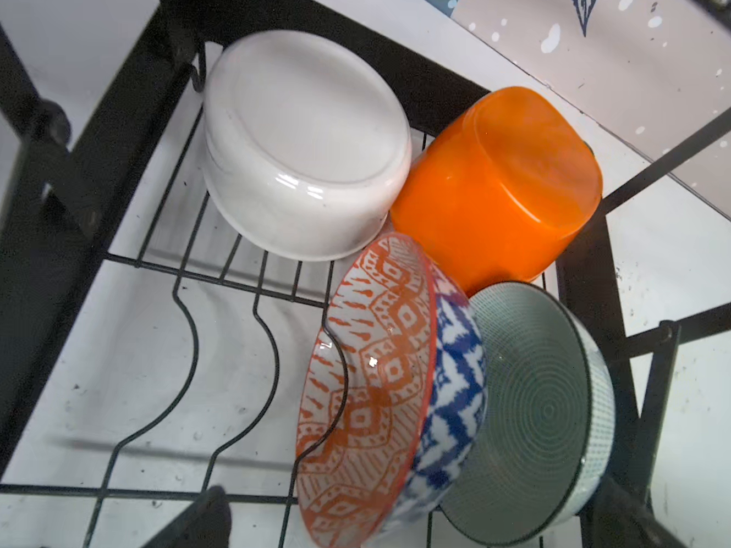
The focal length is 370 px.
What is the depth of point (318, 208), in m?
0.168
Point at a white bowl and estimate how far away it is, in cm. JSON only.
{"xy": [305, 165], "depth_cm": 16.8}
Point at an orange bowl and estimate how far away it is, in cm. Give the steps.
Position in the image: (500, 195)
Endpoints: (440, 136), (562, 249)
Apparent span = √((562 - 440)² + (249 - 136)²) = 166 px
True span ≈ 8.8 cm
Distance = focal length · true span / apparent span = 370 · 8.8 / 166 = 19.6 cm
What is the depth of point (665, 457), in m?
0.305
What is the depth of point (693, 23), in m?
0.385
